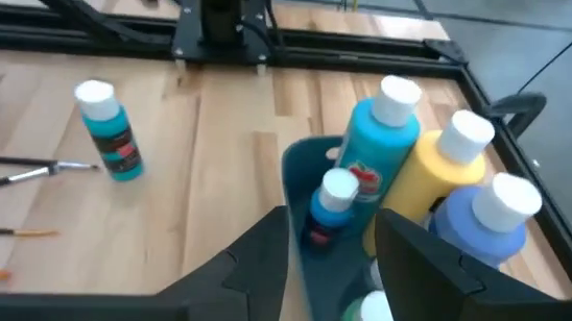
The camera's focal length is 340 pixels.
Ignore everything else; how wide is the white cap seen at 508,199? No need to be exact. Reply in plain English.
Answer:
I'd estimate 34 millimeters.
